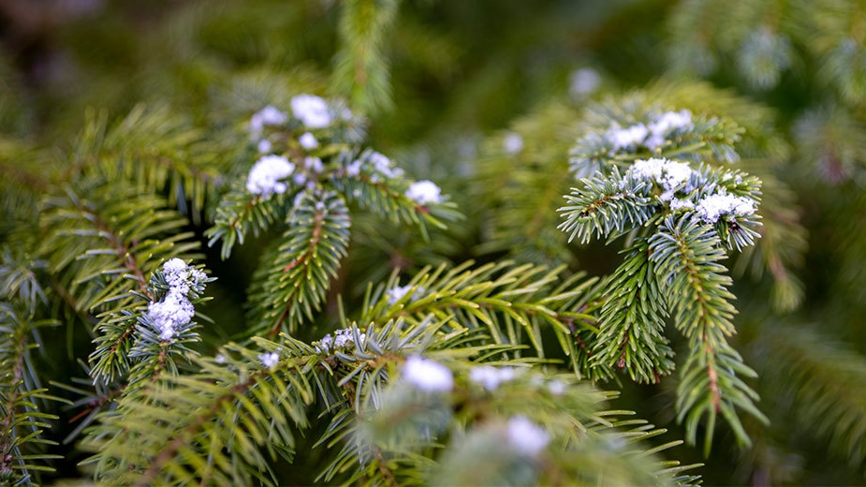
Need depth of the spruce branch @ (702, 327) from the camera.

213mm

